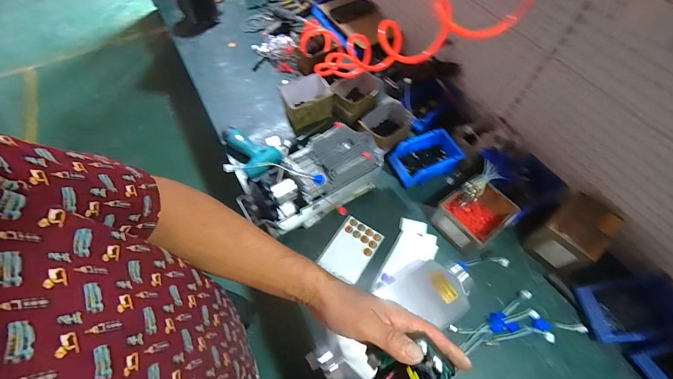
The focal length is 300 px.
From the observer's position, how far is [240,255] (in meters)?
0.337

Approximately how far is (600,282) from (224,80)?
1214mm

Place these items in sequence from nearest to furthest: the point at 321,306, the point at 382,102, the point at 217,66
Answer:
the point at 321,306 < the point at 382,102 < the point at 217,66

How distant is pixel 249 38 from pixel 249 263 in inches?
45.43

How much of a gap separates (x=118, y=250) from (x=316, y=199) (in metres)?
0.486

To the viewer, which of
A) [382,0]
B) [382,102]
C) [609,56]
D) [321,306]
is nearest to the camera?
[321,306]

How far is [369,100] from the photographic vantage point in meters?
0.960

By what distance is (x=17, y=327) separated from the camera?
0.507 feet

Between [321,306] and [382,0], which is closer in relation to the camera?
[321,306]

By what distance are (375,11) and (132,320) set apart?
1.193 meters

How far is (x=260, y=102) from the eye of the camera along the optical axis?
3.428ft

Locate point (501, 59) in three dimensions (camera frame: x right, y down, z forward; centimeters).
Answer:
(43.8, -34.7, 80.0)

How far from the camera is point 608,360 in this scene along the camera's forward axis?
654mm

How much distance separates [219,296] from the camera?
37.2 centimetres

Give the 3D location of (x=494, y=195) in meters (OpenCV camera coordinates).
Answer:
(0.402, 0.015, 0.762)

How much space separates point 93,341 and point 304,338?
4.825ft

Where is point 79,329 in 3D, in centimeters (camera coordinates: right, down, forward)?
(-15.8, 8.6, 18.3)

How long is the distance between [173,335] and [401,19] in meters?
1.515

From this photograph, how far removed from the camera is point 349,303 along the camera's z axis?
1.037ft

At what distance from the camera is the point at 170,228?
1.093ft

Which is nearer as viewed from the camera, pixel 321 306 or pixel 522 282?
pixel 321 306

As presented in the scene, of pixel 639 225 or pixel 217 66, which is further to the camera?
pixel 217 66

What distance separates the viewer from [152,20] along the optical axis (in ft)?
7.306
